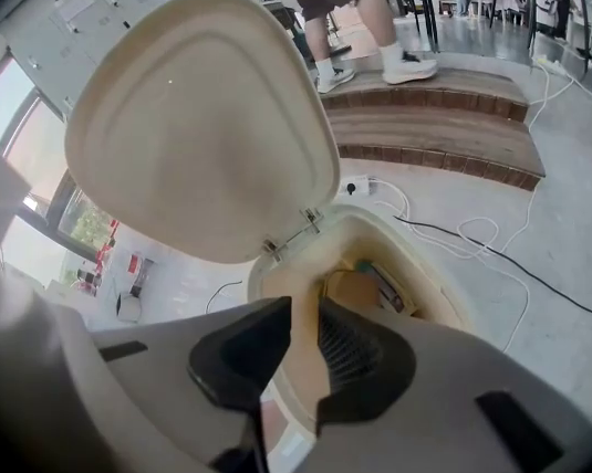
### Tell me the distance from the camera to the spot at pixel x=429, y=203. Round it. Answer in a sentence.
The spot at pixel x=429, y=203 has a depth from the camera of 48 centimetres.

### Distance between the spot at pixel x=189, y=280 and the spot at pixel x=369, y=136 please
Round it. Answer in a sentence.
The spot at pixel x=369, y=136 lies at a distance from the spot at pixel x=189, y=280 of about 129 centimetres.

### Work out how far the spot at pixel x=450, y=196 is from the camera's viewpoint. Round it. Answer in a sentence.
From the lens, the spot at pixel x=450, y=196 is about 45 centimetres away.

